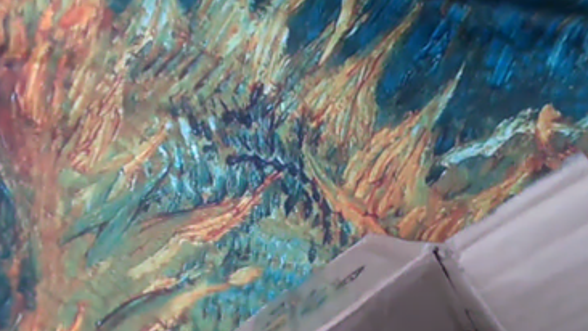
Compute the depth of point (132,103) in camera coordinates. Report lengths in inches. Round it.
15 inches

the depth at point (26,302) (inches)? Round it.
15 inches

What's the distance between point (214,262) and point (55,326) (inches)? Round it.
3 inches

